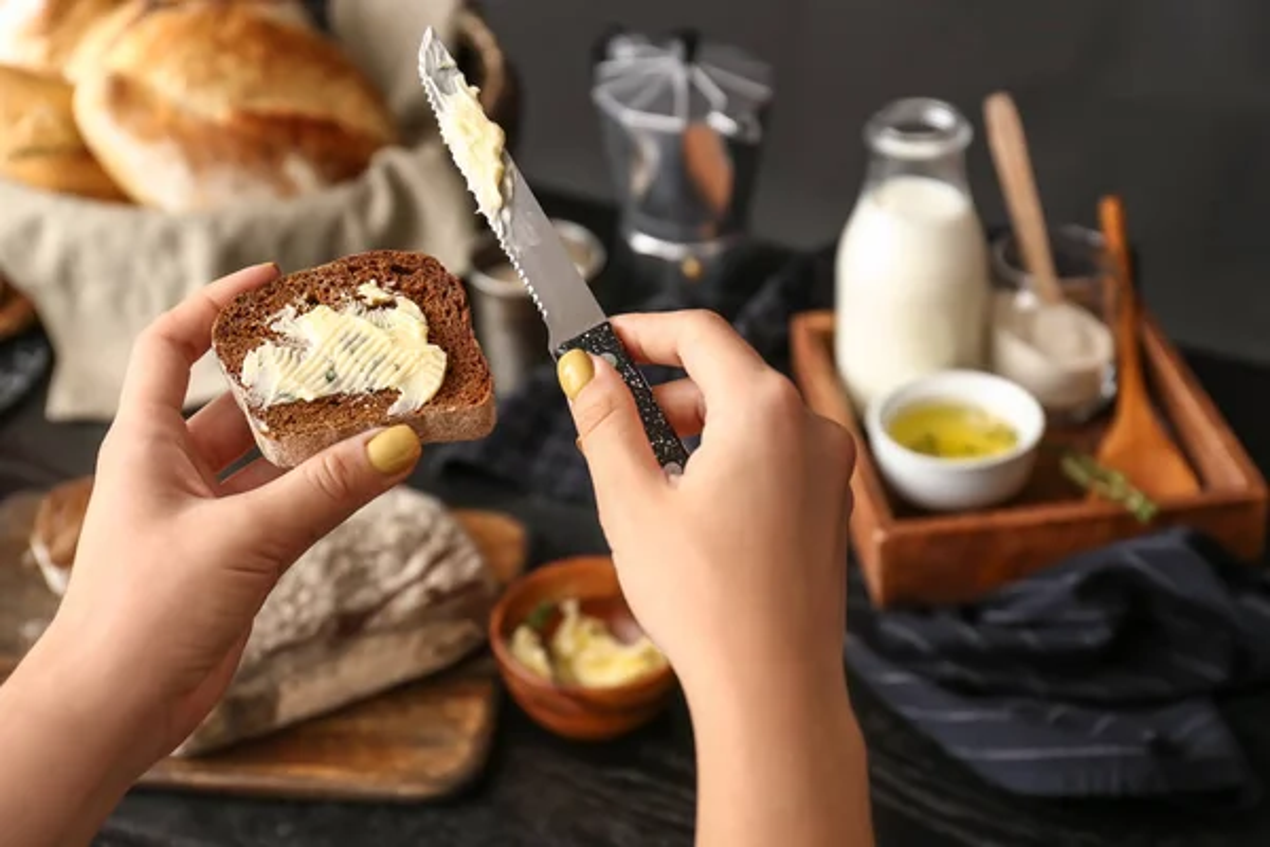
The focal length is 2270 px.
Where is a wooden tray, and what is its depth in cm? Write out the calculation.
Location: (1048, 498)
Opposite edges: (854, 490), (1264, 485)
Apparent span = √((1264 − 854)² + (490 − 485)²) = 410 px
Physical span ≈ 22.0 cm
Depth = focal length × physical span / apparent span = 2270 × 22.0 / 410 = 121.8 cm
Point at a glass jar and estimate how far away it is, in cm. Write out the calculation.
Location: (911, 257)
Opposite edges: (898, 386), (926, 98)
Apparent span = √((926 − 898)² + (386 − 98)²) = 289 px
Physical span ≈ 16.5 cm
Depth = focal length × physical span / apparent span = 2270 × 16.5 / 289 = 129.6 cm
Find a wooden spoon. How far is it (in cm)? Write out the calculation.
Location: (1133, 401)
Opposite edges: (1105, 197), (1154, 498)
Apparent span = √((1154 − 1105)² + (498 − 197)²) = 305 px
Physical span ≈ 17.0 cm
Depth = focal length × physical span / apparent span = 2270 × 17.0 / 305 = 126.5 cm
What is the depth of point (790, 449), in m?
0.861
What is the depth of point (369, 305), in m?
0.983
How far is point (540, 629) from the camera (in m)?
1.176
